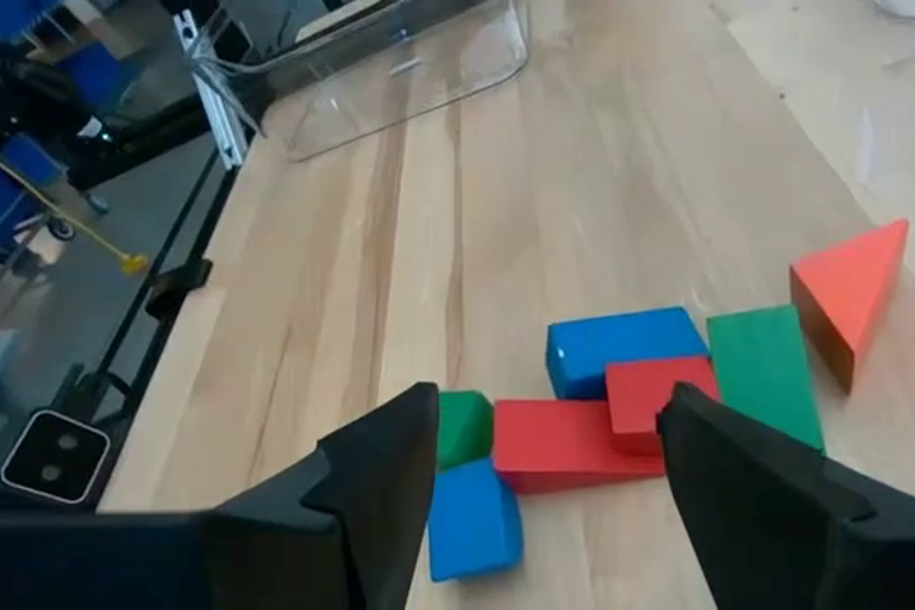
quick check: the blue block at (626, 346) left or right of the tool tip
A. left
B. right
B
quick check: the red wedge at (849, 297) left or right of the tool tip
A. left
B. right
B
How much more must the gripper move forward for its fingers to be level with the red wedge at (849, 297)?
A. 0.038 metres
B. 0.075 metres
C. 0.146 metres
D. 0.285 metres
B
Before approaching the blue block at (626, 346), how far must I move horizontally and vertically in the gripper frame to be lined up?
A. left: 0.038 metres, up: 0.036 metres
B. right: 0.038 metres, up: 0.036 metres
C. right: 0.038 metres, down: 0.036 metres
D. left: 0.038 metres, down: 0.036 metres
C
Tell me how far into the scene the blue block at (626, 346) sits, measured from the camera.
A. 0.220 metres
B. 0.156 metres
A
